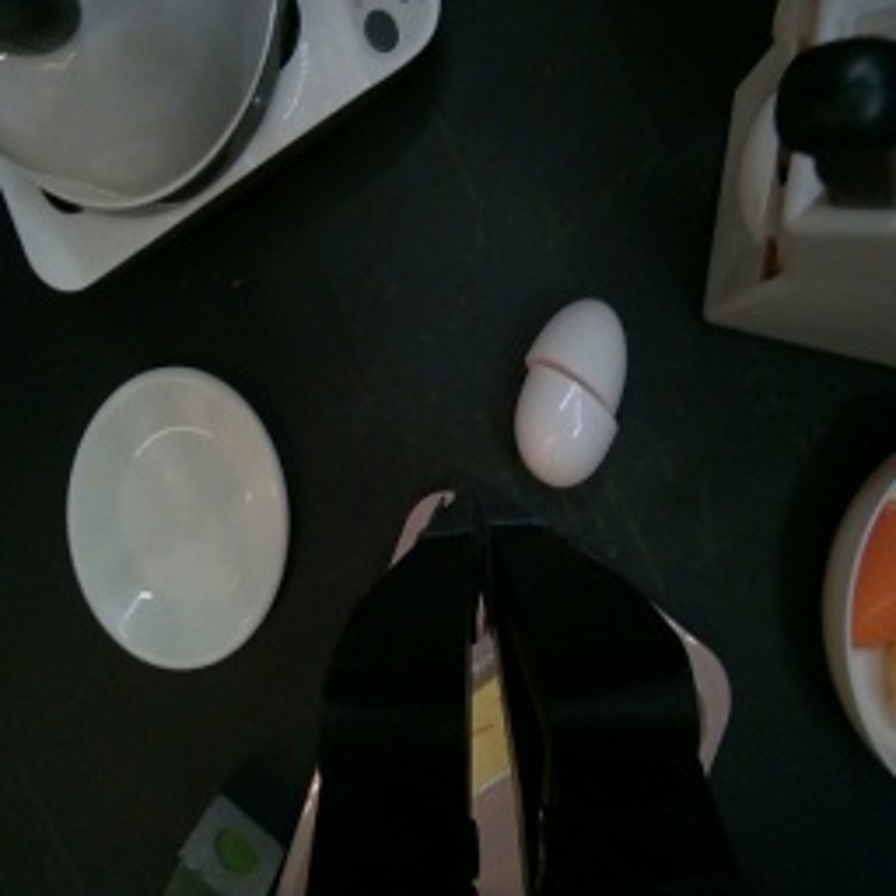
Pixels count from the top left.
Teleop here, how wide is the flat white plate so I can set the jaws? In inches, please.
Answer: approx. 4.1 inches
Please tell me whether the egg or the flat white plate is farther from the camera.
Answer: the flat white plate
